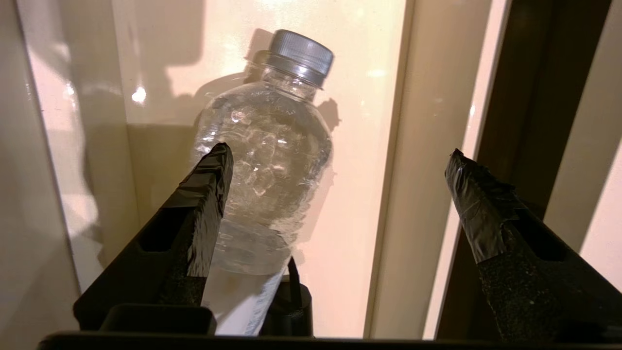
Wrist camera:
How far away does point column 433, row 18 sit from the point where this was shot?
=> About 18.6 centimeters
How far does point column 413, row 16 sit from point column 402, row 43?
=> About 1.7 centimeters
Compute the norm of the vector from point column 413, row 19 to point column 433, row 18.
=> About 1.9 centimeters
